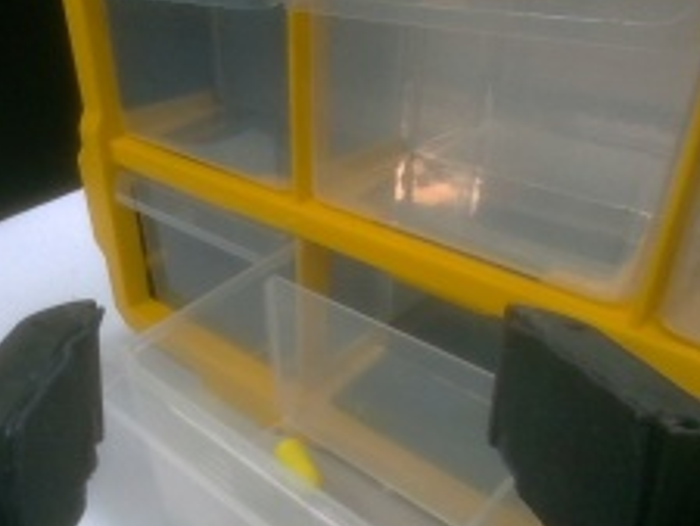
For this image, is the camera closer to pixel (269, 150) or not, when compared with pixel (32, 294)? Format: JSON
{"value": true}

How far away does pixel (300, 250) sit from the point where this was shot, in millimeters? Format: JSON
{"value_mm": 260}

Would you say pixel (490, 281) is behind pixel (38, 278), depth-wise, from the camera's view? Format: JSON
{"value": false}

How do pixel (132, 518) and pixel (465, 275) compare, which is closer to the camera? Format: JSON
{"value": "pixel (465, 275)"}

